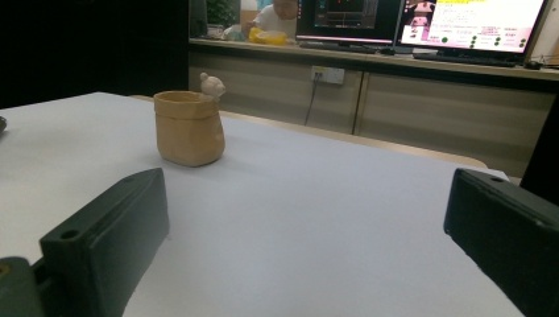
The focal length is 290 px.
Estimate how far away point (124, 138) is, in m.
0.419
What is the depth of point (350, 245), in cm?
23.5
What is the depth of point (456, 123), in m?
1.355
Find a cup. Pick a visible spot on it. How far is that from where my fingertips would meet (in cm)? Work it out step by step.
Where the fingertips would meet: pixel (301, 174), depth: about 11.2 cm
Cup: pixel (189, 127), depth: about 32.6 cm
Forward = object depth - fingertip depth = 32.6 - 11.2 = 21.4 cm
Right of the fingertips: about -11.1 cm
Down from the fingertips: about -4.1 cm
Total distance = sqrt(forward^2 + right^2 + down^2) = sqrt(21.4^2 + (-11.1)^2 + (-4.1)^2) = 24.5 cm
